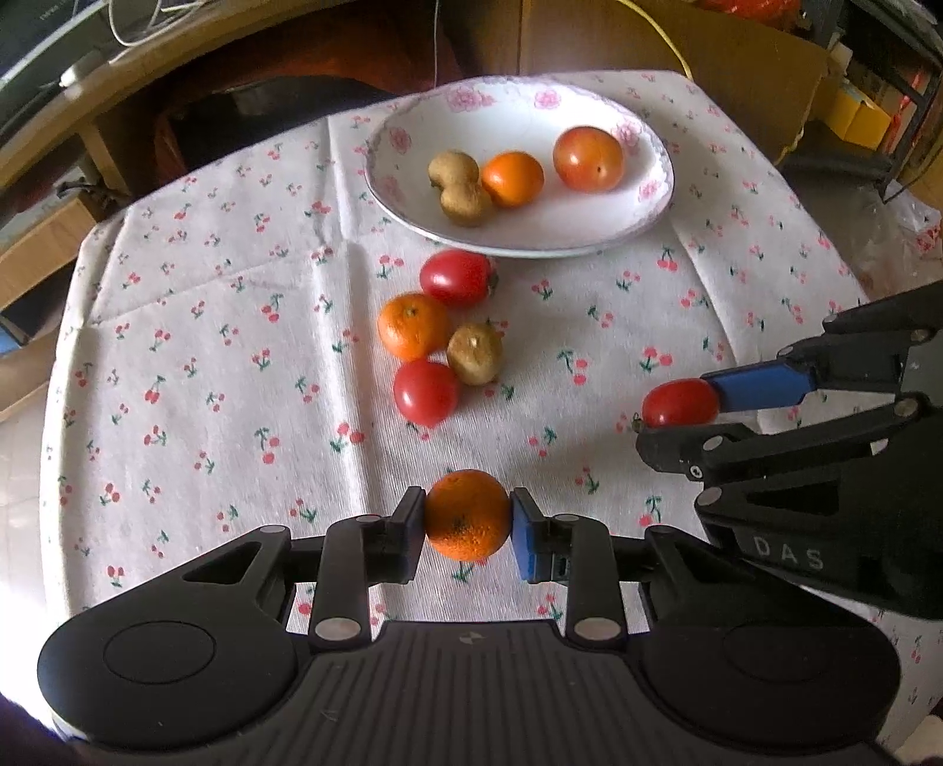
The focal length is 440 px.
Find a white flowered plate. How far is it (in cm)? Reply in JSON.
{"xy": [530, 251], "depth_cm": 18.7}
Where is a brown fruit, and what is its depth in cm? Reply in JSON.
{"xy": [474, 352], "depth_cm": 18.5}
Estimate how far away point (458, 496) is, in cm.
13.9
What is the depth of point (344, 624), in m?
0.062
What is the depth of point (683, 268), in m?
0.222
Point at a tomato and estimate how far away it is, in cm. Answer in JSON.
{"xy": [457, 276], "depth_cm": 19.9}
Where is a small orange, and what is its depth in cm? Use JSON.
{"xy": [468, 514], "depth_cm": 13.7}
